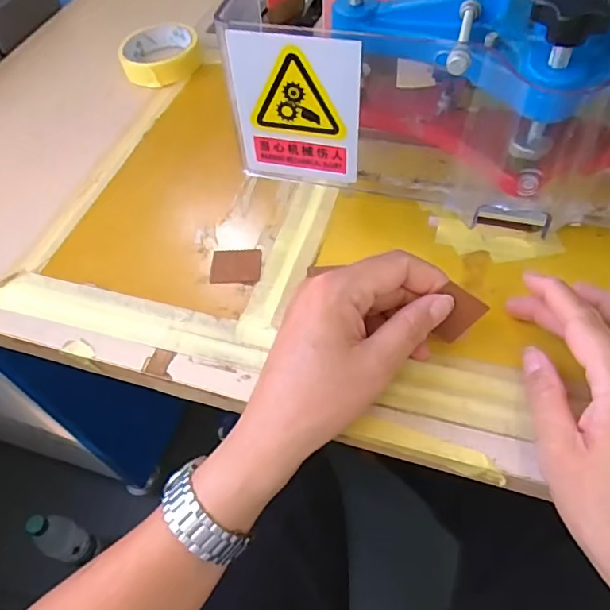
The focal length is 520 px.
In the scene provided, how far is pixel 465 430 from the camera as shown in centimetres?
32.5

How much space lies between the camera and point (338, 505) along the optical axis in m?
0.642

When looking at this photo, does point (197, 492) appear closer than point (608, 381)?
No

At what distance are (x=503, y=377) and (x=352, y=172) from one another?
169 mm

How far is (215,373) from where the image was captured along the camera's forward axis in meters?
0.363

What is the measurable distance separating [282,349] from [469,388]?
0.427 feet

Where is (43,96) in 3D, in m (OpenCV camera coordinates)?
(-0.301, -0.240, 0.600)

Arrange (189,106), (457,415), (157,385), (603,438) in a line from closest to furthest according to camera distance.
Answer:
1. (603,438)
2. (457,415)
3. (157,385)
4. (189,106)

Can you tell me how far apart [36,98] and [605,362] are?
62.9 cm

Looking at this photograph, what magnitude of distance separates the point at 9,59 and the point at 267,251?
0.461 m

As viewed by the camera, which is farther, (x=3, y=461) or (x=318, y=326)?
(x=3, y=461)

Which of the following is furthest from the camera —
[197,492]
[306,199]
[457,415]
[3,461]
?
[3,461]

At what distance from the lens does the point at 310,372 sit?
281 mm

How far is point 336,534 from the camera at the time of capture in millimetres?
623

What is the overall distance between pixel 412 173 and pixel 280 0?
0.321 m

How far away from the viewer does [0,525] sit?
1.239 m

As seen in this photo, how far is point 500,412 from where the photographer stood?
1.082 ft

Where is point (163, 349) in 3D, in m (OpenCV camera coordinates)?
(-0.103, 0.032, 0.377)

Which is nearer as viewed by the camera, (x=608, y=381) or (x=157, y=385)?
(x=608, y=381)

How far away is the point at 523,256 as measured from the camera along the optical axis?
1.291 ft

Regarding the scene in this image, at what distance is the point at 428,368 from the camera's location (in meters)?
0.345

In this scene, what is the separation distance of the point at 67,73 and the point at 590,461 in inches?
26.04

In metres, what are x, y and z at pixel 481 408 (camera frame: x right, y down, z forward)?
(0.113, 0.066, 0.332)
